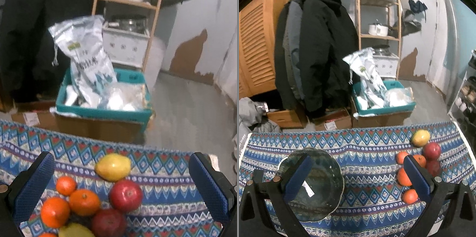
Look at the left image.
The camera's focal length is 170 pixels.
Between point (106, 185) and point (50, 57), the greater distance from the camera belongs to point (50, 57).
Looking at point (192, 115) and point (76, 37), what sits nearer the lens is point (76, 37).
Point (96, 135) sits 65.8 cm from the camera.
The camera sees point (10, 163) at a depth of 33.5 cm.
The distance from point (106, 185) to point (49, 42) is 56.2 cm.
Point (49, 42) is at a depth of 58.0 cm.
